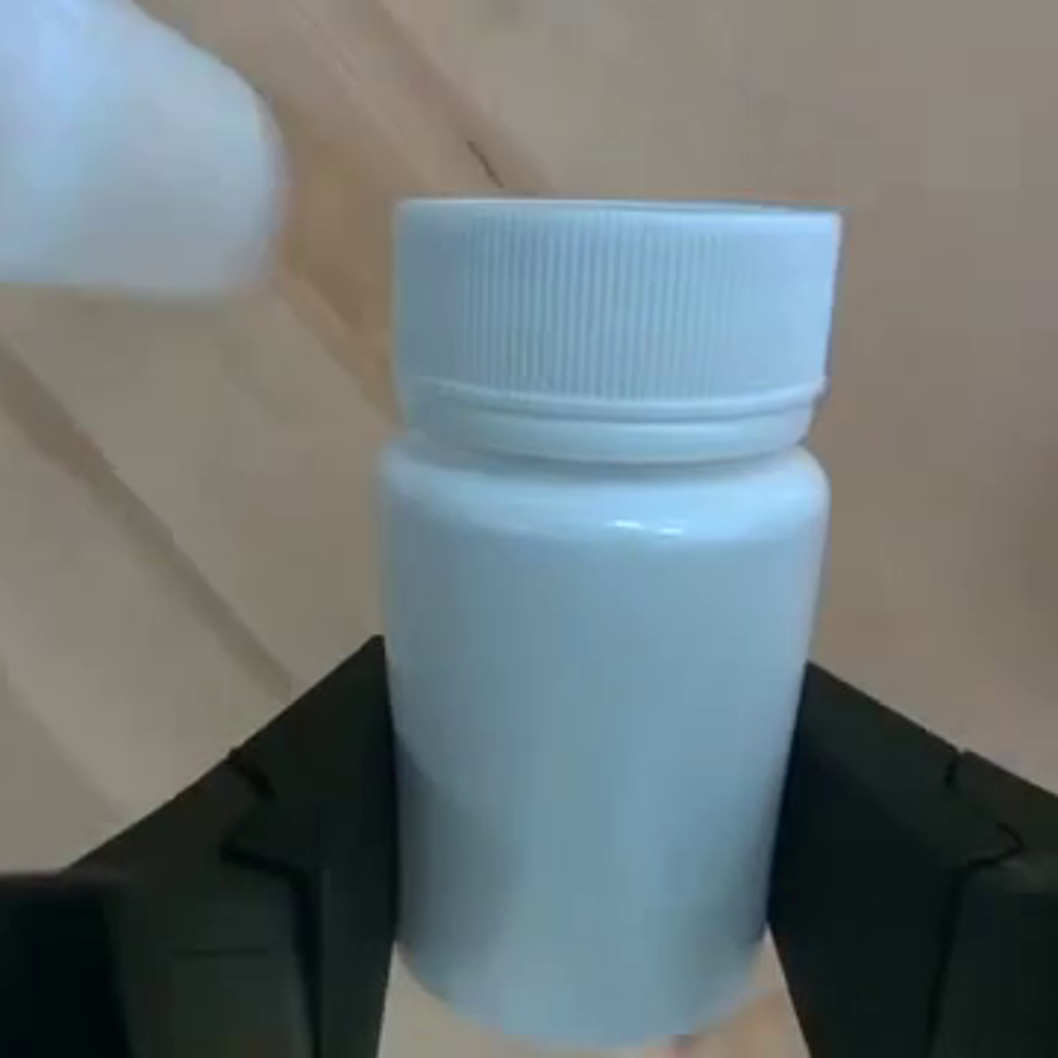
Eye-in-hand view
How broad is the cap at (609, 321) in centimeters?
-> 1.7 cm
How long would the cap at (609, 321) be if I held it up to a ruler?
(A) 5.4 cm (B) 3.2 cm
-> B
